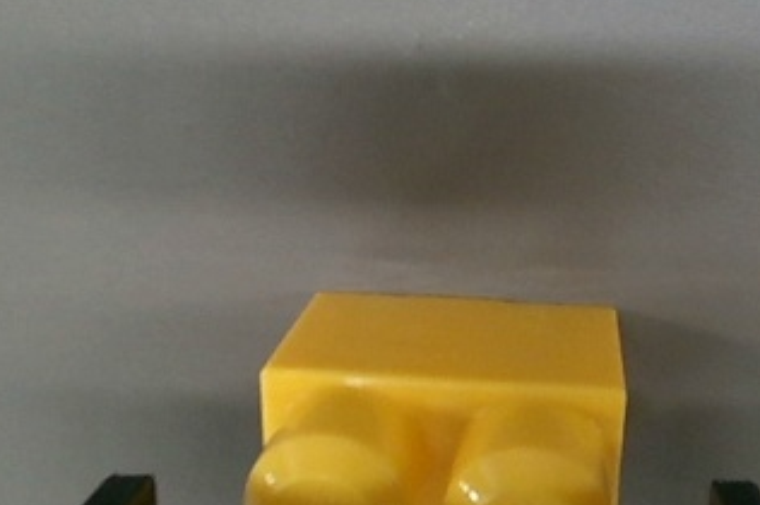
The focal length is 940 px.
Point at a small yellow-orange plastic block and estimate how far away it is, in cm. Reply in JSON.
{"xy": [458, 419], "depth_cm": 15.5}
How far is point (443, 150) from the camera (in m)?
0.184
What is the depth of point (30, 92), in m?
0.186
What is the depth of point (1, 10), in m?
0.183
